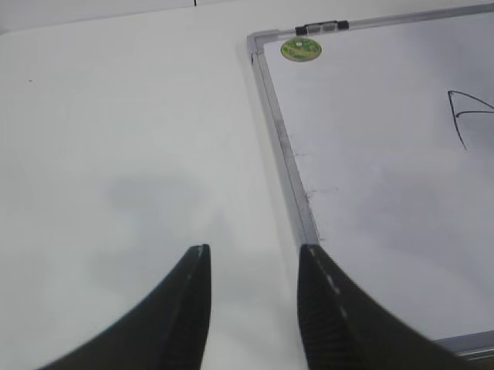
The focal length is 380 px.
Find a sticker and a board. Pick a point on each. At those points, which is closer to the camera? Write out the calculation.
Sticker: pixel (301, 49), depth ≈ 55.4 cm
Board: pixel (383, 121), depth ≈ 45.9 cm
Comparison: 45.9 < 55.4
Closer to the camera: board
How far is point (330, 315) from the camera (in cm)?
8.0
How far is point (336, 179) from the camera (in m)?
0.41
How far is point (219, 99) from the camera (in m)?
0.50
